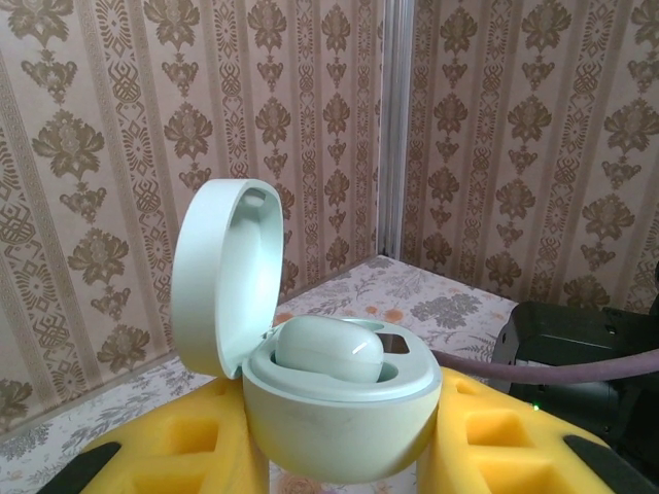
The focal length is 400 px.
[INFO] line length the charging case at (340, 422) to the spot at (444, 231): 79.3cm
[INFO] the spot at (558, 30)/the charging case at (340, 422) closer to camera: the charging case at (340, 422)
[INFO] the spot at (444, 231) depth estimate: 81.9cm
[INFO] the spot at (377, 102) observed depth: 78.6cm
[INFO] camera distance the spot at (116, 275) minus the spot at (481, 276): -27.7cm
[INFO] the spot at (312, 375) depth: 6.8cm
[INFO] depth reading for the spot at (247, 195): 8.8cm
